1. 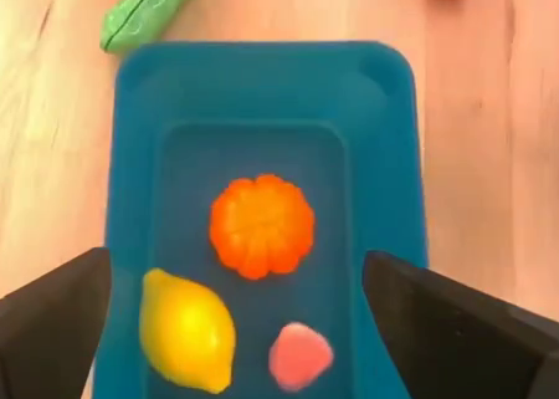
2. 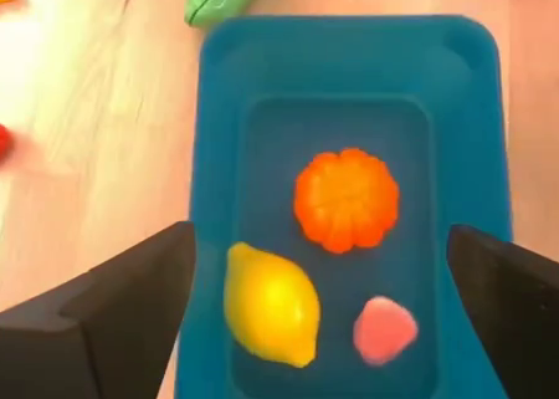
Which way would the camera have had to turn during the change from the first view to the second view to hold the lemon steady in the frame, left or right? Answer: right
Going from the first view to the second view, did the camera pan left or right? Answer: left
